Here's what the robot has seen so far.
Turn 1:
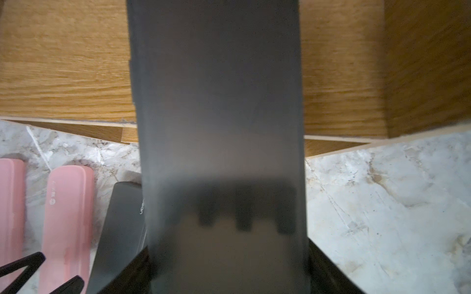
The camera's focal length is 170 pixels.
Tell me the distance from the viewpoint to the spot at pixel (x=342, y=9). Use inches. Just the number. 4.3
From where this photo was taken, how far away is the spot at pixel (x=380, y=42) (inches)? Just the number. 4.0
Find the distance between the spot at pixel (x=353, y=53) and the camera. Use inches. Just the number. 4.1
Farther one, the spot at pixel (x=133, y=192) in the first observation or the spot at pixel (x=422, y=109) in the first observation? spot at pixel (x=133, y=192) in the first observation
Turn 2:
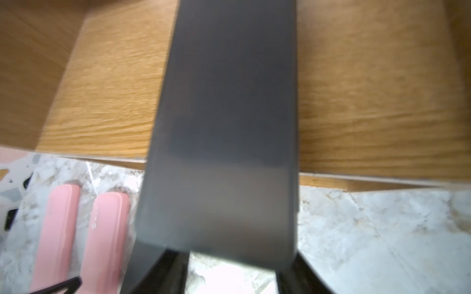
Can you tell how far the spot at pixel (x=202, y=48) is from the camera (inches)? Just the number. 3.6
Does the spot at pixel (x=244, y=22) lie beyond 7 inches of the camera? No
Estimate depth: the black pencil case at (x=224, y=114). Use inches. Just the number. 3.0
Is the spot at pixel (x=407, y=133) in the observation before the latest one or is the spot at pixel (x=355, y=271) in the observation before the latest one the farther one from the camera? spot at pixel (x=355, y=271) in the observation before the latest one
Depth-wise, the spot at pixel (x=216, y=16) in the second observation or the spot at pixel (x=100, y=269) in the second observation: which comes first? spot at pixel (x=216, y=16) in the second observation
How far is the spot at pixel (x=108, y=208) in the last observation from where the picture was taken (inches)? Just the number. 12.3
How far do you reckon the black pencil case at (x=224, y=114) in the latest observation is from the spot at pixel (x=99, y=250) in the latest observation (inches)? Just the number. 14.6
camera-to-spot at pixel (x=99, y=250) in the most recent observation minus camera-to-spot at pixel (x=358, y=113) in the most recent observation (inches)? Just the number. 8.5
